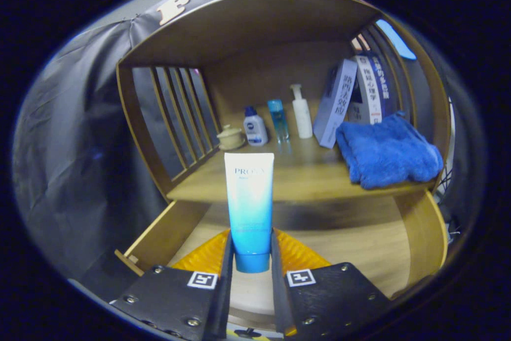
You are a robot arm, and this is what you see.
Operator: Would the blue towel at (389, 156) mostly fit inside a crop of the image's right half?
A) no
B) yes
Robot: B)
Operator: Suppose a radar at the camera lens pinged once. Would the echo off the white-and-blue bottle at (254, 121) arrive before the echo off the white-to-blue tube?
A) no
B) yes
Robot: A)
